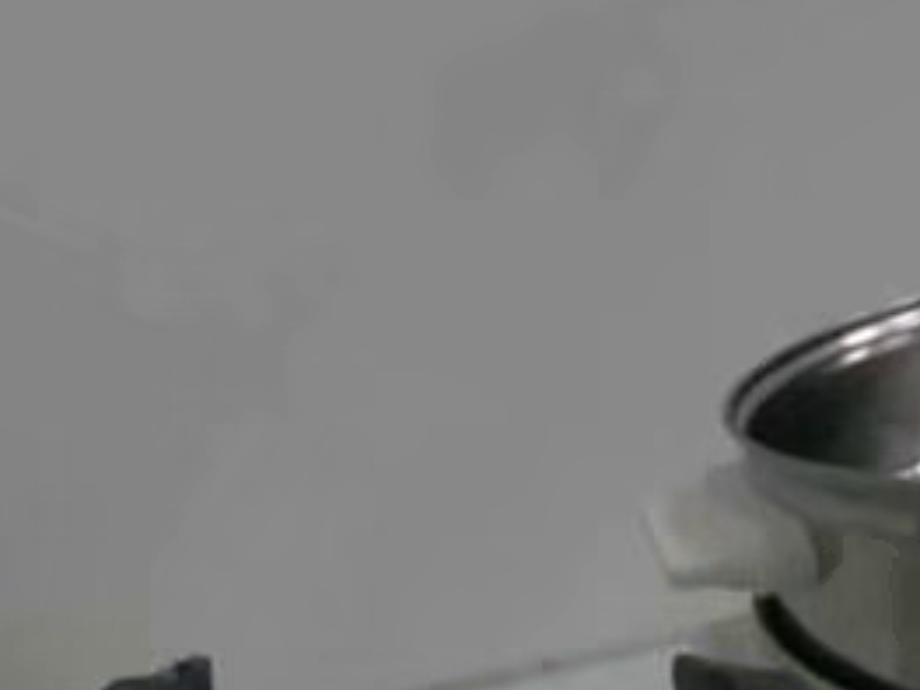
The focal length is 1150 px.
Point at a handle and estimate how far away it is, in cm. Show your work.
Location: (729, 537)
Edge pixels: (666, 576), (788, 515)
Size in the image = √((788 − 666)² + (576 − 515)²) = 136 px
Real size ≈ 4.2 cm
Depth = focal length × real size ÷ size in the image = 1150 × 4.2 ÷ 136 = 35.5 cm
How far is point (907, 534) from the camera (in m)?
0.305
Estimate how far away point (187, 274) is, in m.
0.704
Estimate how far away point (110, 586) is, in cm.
74.8
